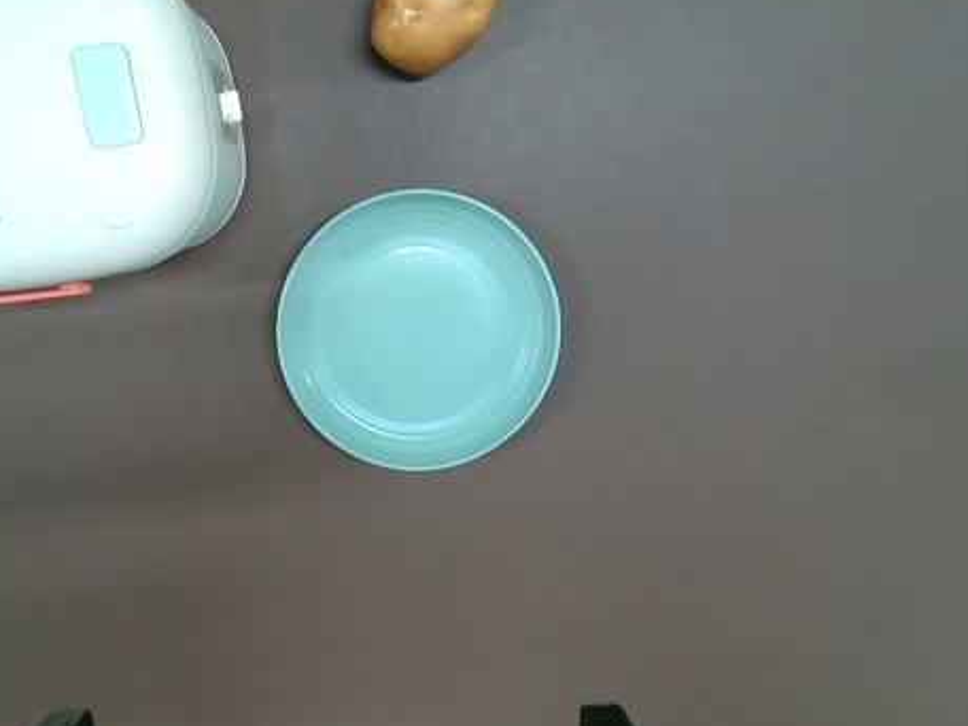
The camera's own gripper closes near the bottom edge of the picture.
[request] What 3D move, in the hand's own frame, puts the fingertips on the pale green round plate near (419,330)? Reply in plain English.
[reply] The move that takes the tool tip to the pale green round plate near (419,330), in its own frame, is 2.3 cm to the right, 6.0 cm up and 44.3 cm forward.
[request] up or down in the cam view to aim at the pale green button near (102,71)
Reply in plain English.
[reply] In the camera picture, the vertical way to aim at the pale green button near (102,71) is up.
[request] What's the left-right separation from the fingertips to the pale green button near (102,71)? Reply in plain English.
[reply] In the left-right direction, the pale green button near (102,71) is displaced from the claw by 12.7 cm to the left.
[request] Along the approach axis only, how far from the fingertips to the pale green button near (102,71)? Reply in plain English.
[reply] Depth-wise, along the approach, the pale green button near (102,71) lies in front of the fingers by 24.3 cm.
